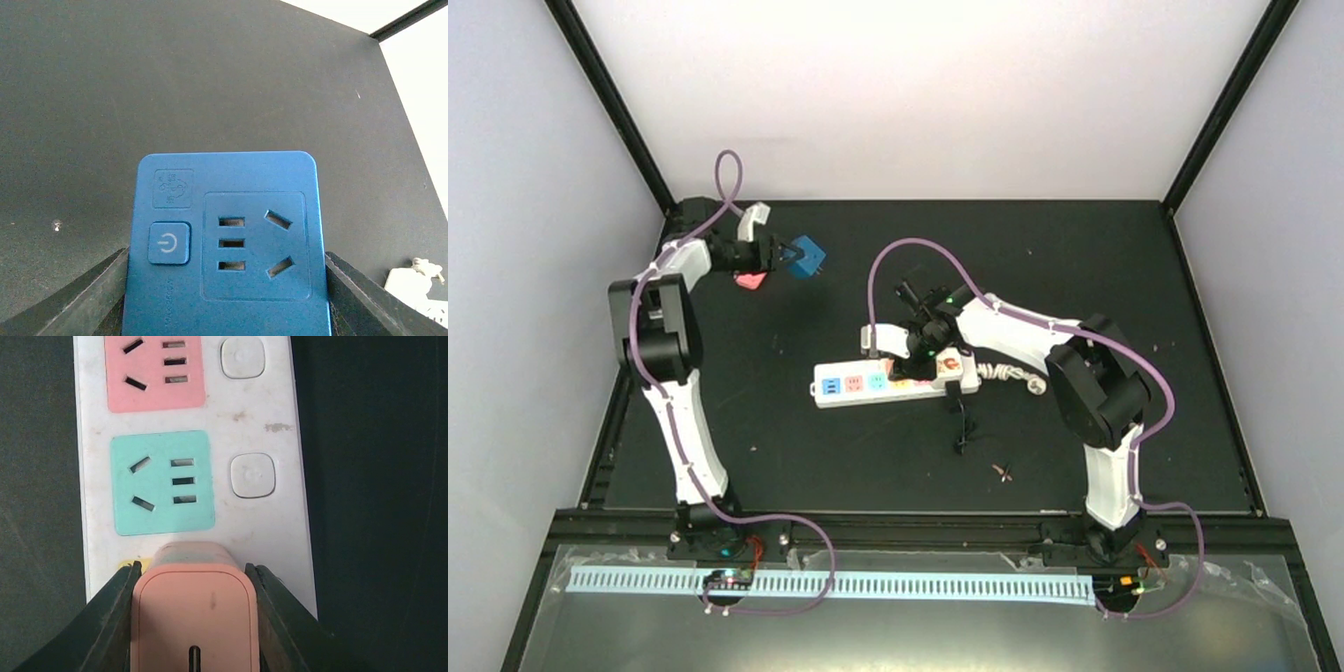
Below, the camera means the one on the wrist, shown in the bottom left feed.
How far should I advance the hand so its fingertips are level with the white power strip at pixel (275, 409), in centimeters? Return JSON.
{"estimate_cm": 4.9}
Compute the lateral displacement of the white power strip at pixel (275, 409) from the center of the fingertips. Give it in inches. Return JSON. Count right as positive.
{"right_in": 1.2}
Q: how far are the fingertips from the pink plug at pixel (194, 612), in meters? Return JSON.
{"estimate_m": 0.021}
